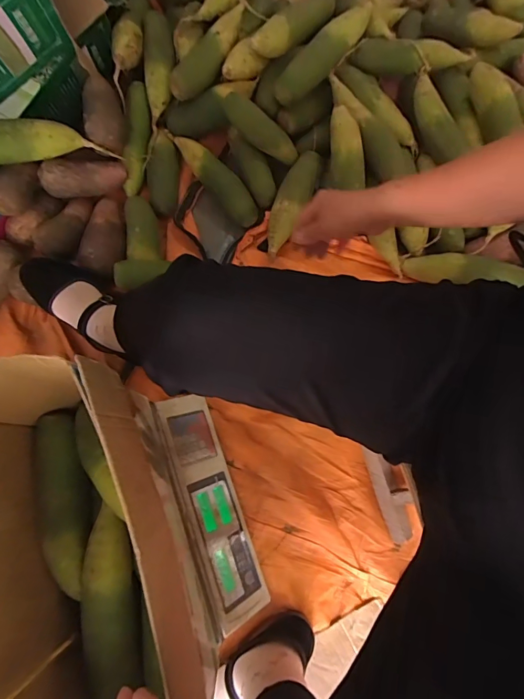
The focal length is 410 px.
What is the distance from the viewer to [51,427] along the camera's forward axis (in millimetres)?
493

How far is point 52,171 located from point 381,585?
856mm

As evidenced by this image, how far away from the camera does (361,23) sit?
0.71 metres

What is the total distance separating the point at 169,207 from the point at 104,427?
0.54 m

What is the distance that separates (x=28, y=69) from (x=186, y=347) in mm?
672

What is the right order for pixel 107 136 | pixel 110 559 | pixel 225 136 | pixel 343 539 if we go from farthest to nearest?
pixel 225 136, pixel 107 136, pixel 343 539, pixel 110 559

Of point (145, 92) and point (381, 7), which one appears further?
point (381, 7)

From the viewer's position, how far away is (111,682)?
420 mm

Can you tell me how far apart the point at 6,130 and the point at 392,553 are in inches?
35.21

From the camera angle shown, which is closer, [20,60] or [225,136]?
[20,60]

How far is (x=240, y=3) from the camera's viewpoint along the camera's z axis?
0.72m

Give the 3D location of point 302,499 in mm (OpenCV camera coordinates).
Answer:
(64, 239, 654)

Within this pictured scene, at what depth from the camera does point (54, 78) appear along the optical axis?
0.71 meters

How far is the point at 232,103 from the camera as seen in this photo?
2.303 feet

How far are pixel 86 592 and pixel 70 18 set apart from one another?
3.071 feet

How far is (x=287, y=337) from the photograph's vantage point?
0.36 metres

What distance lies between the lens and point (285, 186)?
2.381ft

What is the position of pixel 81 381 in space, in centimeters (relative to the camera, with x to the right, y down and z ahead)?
(-14.7, 2.6, 33.3)

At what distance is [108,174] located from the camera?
0.73 meters

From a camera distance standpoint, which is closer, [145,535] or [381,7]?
[145,535]

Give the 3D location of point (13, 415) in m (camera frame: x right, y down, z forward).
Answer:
(-0.279, 0.074, 0.458)

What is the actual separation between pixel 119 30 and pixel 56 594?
2.904 feet

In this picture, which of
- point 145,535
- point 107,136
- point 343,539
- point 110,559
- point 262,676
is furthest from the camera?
point 107,136
